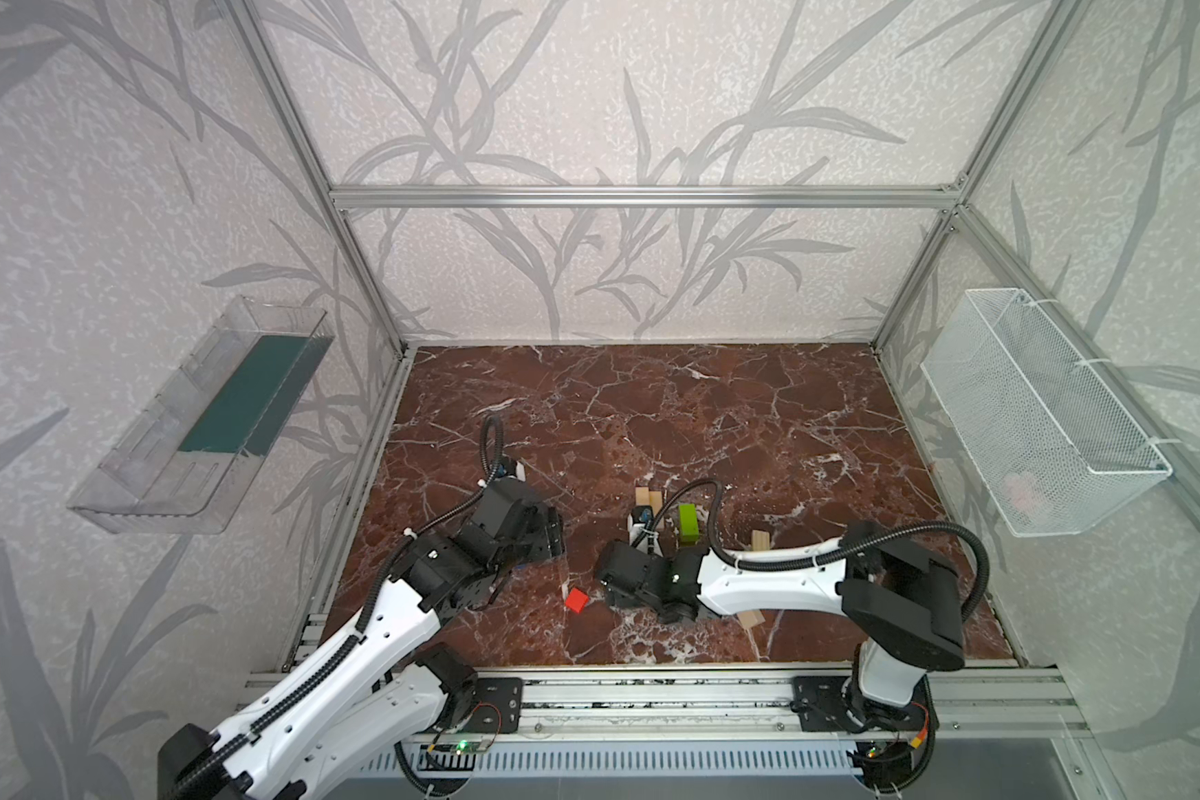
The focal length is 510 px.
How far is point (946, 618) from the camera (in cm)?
45.4
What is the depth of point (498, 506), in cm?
57.2
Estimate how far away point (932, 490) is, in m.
0.99
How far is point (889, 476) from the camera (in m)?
1.01
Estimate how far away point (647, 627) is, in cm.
82.8
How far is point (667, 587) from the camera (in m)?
0.62
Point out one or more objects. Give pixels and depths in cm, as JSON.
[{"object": "aluminium base rail", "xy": [664, 706], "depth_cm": 76.6}, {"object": "red block", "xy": [576, 599], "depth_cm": 84.9}]
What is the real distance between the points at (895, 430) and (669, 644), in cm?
66.3
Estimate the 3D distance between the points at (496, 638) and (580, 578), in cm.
16.2
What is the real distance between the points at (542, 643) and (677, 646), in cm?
21.6
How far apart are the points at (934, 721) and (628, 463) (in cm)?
62.2
